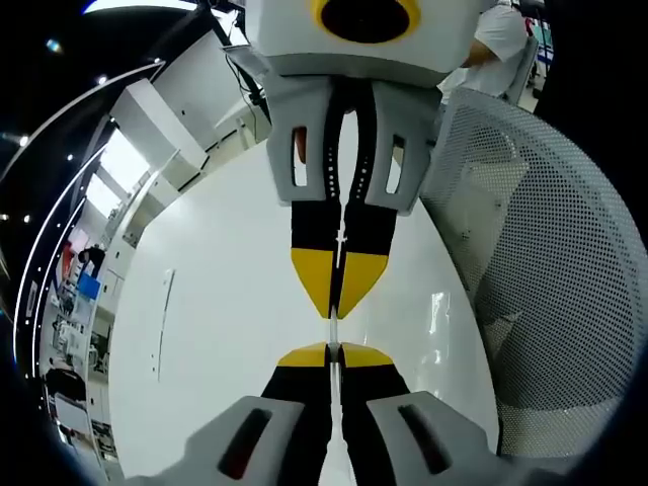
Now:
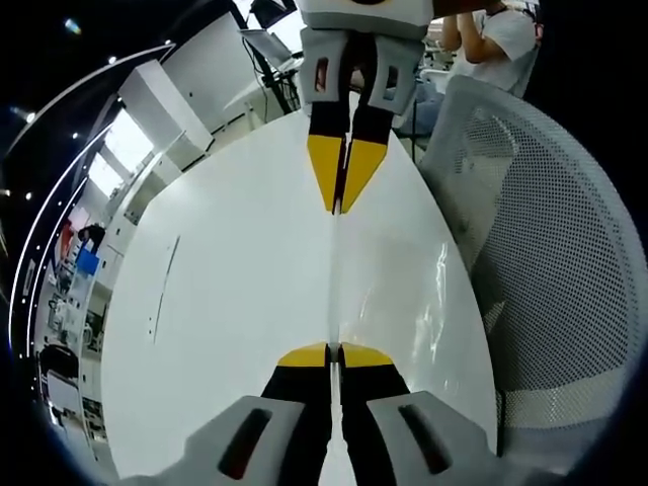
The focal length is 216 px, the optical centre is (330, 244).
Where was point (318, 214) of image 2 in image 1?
hidden
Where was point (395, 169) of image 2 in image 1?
hidden
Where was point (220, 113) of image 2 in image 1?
[212, 131]
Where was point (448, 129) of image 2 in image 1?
[444, 142]
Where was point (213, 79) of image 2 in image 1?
[203, 96]
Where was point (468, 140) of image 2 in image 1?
[467, 154]
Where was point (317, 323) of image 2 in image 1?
hidden
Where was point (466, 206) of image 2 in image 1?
[468, 225]
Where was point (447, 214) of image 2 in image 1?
[448, 233]
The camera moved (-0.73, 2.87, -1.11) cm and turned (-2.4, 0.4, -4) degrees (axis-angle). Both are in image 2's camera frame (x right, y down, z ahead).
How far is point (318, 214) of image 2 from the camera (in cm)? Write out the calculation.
Match in image 1: hidden, so can't triangulate
Depth ≈ 33.4 cm
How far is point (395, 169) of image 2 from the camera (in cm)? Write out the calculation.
Match in image 1: hidden, so can't triangulate
Depth ≈ 32.9 cm
